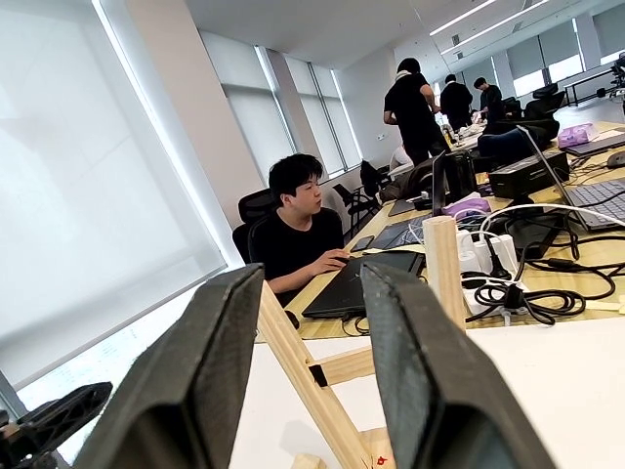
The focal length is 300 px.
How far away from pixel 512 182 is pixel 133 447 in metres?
1.241

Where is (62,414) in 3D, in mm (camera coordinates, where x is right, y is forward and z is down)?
(-214, 253, 140)

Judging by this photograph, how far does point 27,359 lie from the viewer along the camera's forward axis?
1.105 meters

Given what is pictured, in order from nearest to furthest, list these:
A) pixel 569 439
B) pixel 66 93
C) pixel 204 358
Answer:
pixel 204 358
pixel 569 439
pixel 66 93

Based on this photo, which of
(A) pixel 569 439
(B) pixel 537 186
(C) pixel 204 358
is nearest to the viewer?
(C) pixel 204 358

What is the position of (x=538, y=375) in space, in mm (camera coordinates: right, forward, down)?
(265, 347, 144)

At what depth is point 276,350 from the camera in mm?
284

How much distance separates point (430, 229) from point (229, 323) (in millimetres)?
224

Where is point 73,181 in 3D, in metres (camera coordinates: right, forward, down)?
(-1.102, 1.375, -0.328)

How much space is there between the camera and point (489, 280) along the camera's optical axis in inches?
19.34

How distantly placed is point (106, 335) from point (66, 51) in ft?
4.671

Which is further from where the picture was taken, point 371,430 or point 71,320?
point 71,320

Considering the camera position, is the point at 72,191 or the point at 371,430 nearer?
the point at 371,430

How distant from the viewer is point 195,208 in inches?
71.22

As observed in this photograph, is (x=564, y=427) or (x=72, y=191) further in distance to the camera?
(x=72, y=191)

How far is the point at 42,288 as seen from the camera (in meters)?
1.192

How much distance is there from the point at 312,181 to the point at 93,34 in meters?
1.545

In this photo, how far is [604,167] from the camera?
0.948 metres

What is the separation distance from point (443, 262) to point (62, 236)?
158.8 cm

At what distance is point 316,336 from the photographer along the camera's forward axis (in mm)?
646

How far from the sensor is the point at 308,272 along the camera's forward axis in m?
1.073

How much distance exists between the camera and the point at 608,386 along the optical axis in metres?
0.300

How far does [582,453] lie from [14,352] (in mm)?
1578
